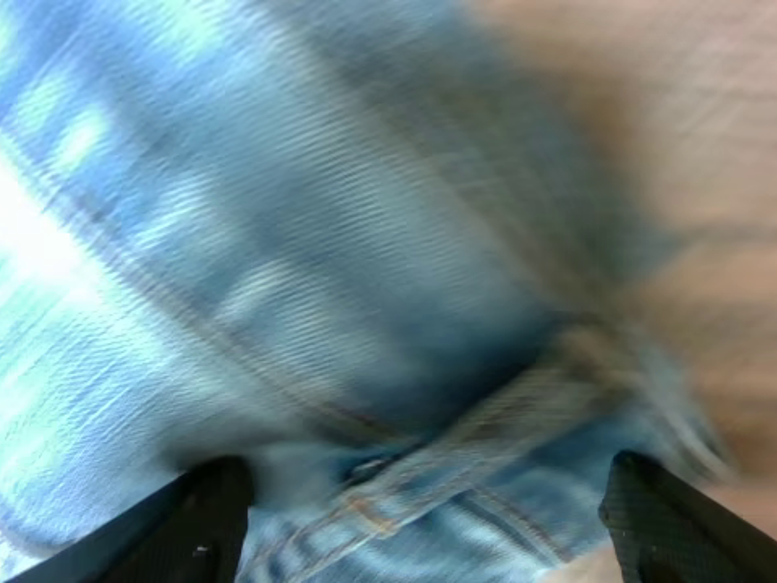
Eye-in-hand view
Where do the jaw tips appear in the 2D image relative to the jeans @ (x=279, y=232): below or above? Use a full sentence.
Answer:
The jaw tips appear below the jeans @ (x=279, y=232) in the 2D image.
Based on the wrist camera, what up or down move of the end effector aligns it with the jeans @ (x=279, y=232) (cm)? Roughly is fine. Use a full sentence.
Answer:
Looking through the wrist camera, the vertical separation between the gripper's forward line and the jeans is 4 cm up.
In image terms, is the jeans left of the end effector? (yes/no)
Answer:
Yes
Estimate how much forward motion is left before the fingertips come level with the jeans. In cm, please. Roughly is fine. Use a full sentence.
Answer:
Along where the gripper points, the separation between its tips and the jeans is 2 cm.
